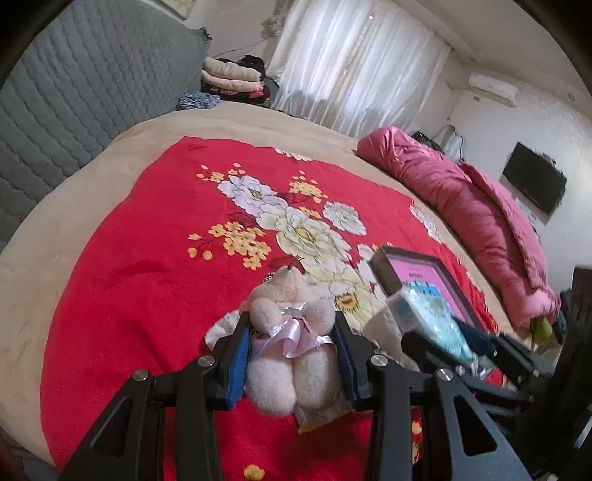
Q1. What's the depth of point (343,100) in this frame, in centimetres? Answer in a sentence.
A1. The estimated depth of point (343,100) from the camera is 228.2 cm.

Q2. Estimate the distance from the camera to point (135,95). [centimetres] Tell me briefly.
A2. Point (135,95) is at a depth of 50.5 cm.

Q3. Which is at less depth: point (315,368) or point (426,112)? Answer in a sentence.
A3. In the comparison between point (315,368) and point (426,112), the closer to the camera is point (315,368).

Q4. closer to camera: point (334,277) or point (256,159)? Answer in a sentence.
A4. Weighing point (334,277) against point (256,159) for camera distance, the nearer is point (334,277).

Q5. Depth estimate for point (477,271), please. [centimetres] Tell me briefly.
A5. Judging by eye, point (477,271) is 63.9 cm from the camera.

